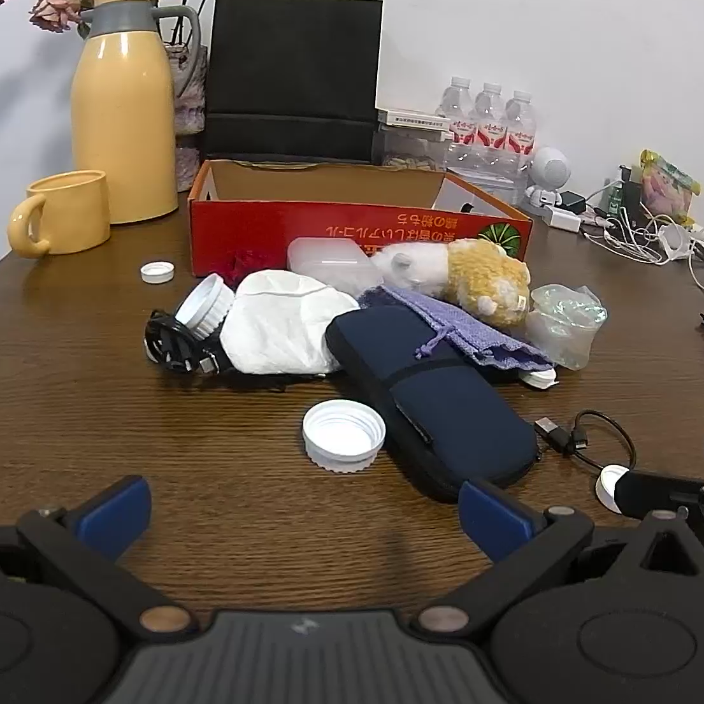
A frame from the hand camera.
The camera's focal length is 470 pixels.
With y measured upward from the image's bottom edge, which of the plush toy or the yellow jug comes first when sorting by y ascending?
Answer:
the plush toy
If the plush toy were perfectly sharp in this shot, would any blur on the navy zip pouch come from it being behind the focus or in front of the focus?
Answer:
in front of the focus
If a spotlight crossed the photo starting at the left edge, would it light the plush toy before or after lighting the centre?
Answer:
after
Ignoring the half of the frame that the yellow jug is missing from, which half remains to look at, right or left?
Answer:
left
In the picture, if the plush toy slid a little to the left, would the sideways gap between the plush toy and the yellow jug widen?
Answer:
no
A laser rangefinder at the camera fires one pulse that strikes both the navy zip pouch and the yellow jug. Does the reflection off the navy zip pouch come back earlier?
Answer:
yes
